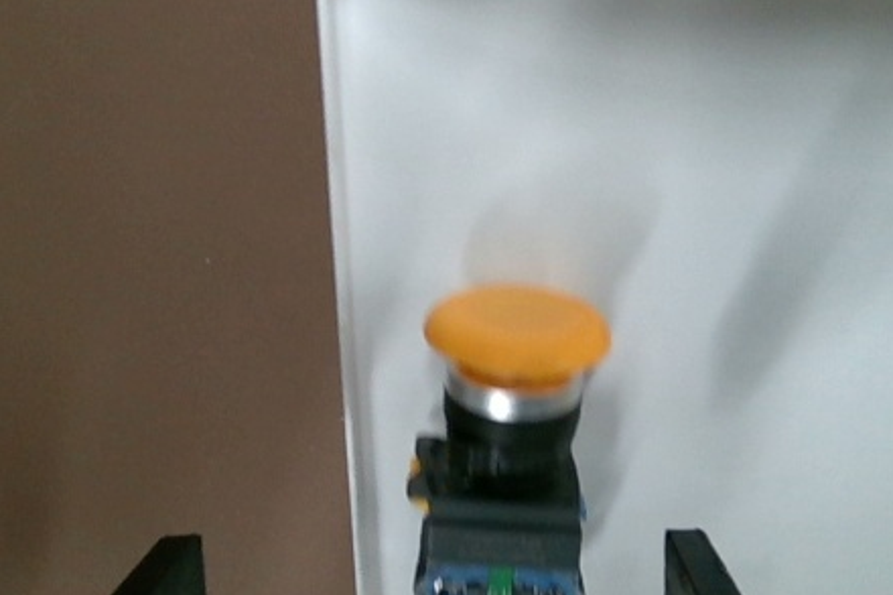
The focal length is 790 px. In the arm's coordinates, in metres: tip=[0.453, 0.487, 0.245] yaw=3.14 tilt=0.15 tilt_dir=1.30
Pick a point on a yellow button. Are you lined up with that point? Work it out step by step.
Yellow button: at (508, 443)
Where the gripper would land: (438, 532)
Error right in the image ≈ 0.015 m
Error up in the image ≈ 0.020 m
Image right, in the arm's axes = (cos(yaw), sin(yaw)) = (cos(3.14), sin(3.14)) = (-1.000, 0.002)
Image up, in the arm's axes = (-sin(yaw), cos(yaw)) = (-0.002, -1.000)
Move = error right × image right + error up × image up = 0.015 × (-1.000, 0.002) + 0.020 × (-0.002, -1.000) = (-0.015, -0.020) m
Target = tip + move = (0.453, 0.487) + (-0.015, -0.020) = (0.438, 0.467) m
Length of the move = √((-0.015)² + (-0.020)²) = 0.025 m
Lined up (within 0.02 m)? 0.025 ≥ 0.02, so no
